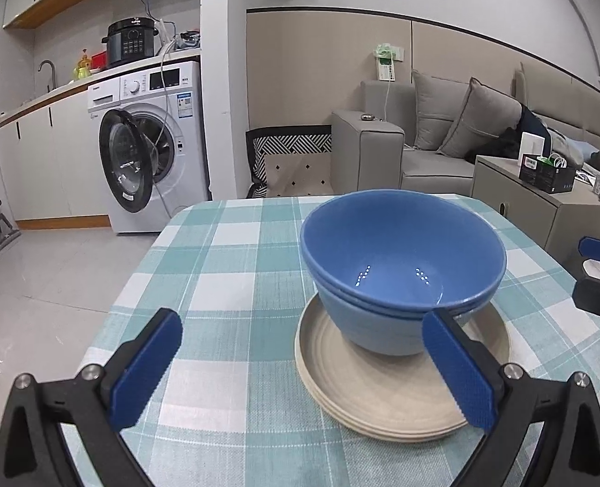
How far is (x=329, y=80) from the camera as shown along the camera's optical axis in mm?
1540

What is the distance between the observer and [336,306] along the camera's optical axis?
0.618 feet

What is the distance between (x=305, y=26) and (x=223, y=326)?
5.754 feet

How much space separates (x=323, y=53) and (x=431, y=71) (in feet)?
2.39

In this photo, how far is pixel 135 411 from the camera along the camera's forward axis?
0.07 meters

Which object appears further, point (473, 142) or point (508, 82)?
point (508, 82)

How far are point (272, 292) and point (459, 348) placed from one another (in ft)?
0.92

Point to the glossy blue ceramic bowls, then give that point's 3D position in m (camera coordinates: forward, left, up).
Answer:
(403, 271), at (0.276, -0.104, -0.029)

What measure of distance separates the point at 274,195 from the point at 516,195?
1423 millimetres

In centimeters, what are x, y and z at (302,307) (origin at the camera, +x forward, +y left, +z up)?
(32.4, -0.3, -7.3)

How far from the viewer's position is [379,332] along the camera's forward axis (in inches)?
7.10

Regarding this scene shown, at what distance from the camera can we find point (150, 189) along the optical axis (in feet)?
3.40

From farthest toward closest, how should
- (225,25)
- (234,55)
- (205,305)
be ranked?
(234,55), (225,25), (205,305)

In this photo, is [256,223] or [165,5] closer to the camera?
[256,223]

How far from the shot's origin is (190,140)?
1.18 m

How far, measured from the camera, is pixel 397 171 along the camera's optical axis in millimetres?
1069

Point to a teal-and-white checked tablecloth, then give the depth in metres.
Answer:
[220,285], 0.358 metres

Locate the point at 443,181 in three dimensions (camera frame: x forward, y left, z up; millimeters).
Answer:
(1074, -600, 252)

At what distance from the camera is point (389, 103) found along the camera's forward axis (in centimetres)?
148.3
